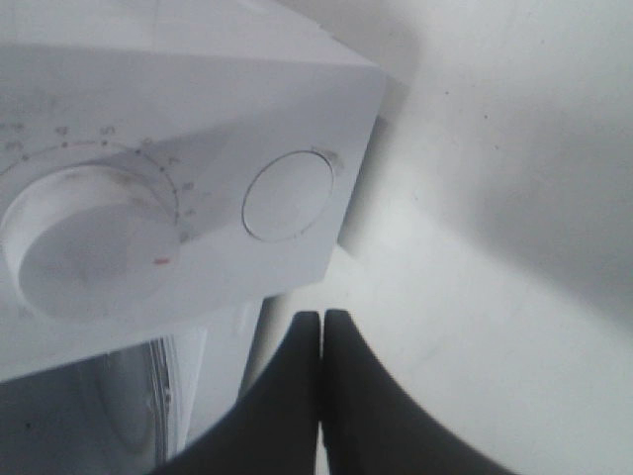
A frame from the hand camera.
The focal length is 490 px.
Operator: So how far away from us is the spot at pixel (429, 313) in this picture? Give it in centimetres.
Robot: It's about 18.0 centimetres away.
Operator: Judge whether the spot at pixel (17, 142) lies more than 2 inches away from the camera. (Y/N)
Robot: Y
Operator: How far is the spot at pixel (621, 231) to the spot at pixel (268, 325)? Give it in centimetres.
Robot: The distance is about 18.8 centimetres.
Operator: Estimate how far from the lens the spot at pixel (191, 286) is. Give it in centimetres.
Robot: The depth is 15.9 centimetres.
